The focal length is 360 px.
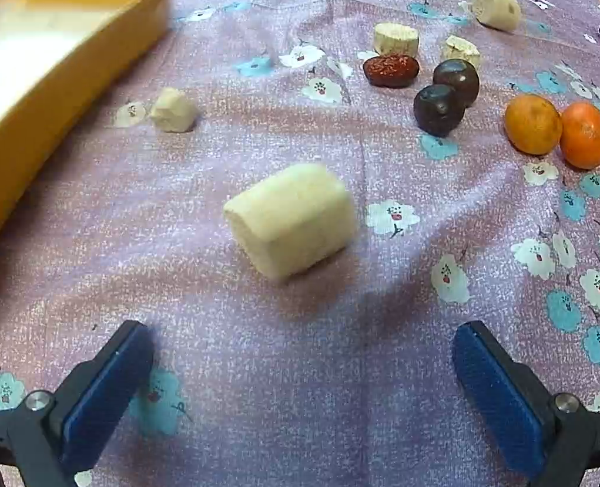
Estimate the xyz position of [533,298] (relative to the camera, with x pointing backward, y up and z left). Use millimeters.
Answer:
(-114, -22, -87)

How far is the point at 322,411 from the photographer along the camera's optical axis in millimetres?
100

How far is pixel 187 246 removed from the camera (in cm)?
12.8

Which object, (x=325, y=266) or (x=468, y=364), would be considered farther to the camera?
(x=325, y=266)

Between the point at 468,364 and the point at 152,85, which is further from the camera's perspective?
the point at 152,85

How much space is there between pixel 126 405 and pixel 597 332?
0.17m

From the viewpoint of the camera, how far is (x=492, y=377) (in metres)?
0.08

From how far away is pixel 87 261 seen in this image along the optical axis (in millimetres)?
125

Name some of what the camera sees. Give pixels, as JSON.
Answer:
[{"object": "yellow tray", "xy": [14, 97]}]

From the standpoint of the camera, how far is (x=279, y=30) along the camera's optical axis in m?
0.20

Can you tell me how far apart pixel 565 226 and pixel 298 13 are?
0.21 meters

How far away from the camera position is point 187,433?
9.7 centimetres

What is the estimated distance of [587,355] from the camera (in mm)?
103

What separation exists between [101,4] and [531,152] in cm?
30.0

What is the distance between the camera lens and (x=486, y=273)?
121 mm

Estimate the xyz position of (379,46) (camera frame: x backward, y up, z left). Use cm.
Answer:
(-18.4, 11.4, -4.7)

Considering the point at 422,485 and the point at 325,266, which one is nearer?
the point at 422,485

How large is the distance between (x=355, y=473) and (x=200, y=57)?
0.22 meters
